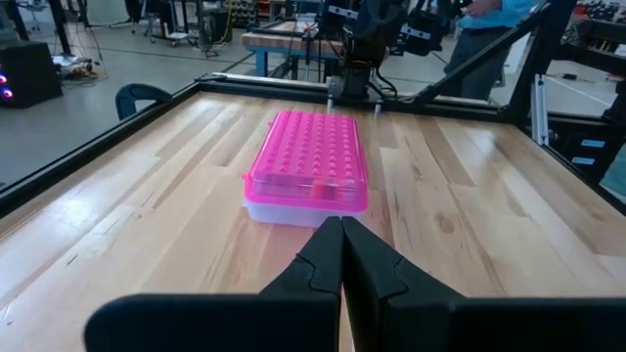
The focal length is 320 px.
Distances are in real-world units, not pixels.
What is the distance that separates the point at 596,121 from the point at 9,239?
3.434 ft

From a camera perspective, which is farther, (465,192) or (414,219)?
(465,192)

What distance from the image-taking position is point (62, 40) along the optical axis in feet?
12.116

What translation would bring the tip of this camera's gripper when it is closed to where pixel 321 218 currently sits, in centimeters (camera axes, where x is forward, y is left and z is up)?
(23.3, 0.4, -2.3)

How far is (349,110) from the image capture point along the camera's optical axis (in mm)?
710

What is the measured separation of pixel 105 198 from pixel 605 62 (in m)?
0.974

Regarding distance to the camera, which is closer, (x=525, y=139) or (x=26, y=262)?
(x=26, y=262)

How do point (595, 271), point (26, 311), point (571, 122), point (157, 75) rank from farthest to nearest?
point (157, 75)
point (571, 122)
point (595, 271)
point (26, 311)

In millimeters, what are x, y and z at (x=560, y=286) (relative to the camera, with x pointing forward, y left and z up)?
(300, -235, -102)

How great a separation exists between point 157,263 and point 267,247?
10.1 centimetres

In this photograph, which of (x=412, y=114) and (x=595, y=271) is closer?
(x=595, y=271)

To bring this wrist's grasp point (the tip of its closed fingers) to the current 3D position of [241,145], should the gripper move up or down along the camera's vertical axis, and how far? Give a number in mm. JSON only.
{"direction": "up", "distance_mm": 74}

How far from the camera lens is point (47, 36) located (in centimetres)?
385.0

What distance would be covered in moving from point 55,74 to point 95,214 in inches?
147.85

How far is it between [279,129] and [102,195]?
0.746 feet

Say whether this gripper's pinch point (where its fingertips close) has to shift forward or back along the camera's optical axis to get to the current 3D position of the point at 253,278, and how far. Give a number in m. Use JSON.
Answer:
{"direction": "forward", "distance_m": 0.174}

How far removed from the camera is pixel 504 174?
49.8cm

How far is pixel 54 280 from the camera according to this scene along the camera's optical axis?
265 mm

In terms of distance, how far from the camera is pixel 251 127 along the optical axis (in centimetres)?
58.0

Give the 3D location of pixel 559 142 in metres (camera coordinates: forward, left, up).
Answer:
(0.732, -0.572, 0.086)

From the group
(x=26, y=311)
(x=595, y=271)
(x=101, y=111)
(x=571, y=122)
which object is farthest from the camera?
(x=101, y=111)

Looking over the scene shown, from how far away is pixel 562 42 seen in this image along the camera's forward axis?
716mm

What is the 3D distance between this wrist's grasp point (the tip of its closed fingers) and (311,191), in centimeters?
21.7

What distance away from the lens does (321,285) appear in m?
0.062

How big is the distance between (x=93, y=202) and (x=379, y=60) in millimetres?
586

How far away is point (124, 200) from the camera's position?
0.366 meters

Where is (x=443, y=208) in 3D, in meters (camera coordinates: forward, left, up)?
(0.400, -0.162, -0.038)
